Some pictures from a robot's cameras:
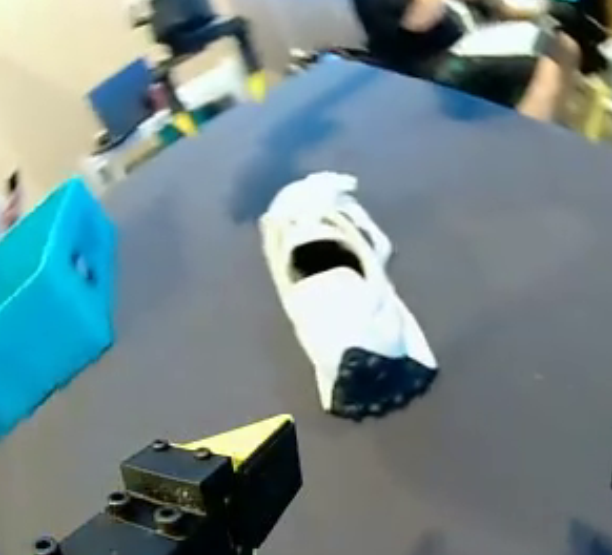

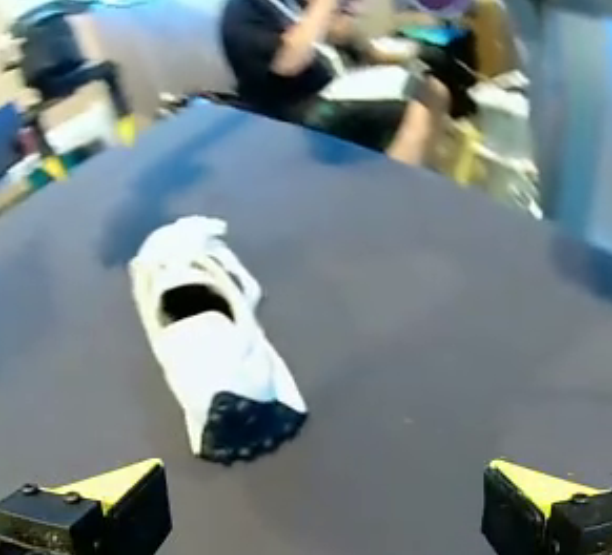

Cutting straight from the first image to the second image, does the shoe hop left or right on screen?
Left.

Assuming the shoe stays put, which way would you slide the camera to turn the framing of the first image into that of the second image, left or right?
Right.

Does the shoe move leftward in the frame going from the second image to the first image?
No.

